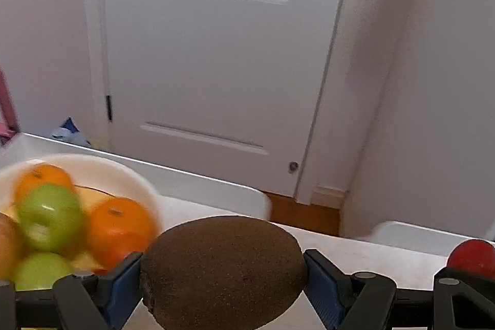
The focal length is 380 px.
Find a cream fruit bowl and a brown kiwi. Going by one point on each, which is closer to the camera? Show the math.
Cream fruit bowl: at (133, 183), depth ≈ 34.7 cm
Brown kiwi: at (226, 278), depth ≈ 12.1 cm
Comparison: 12.1 < 34.7
Answer: brown kiwi
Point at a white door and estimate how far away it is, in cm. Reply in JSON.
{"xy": [226, 22], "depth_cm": 113.2}
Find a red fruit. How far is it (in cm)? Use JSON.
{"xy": [475, 259], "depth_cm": 15.5}
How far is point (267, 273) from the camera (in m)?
0.12
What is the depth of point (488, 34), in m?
0.46
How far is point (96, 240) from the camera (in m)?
0.28
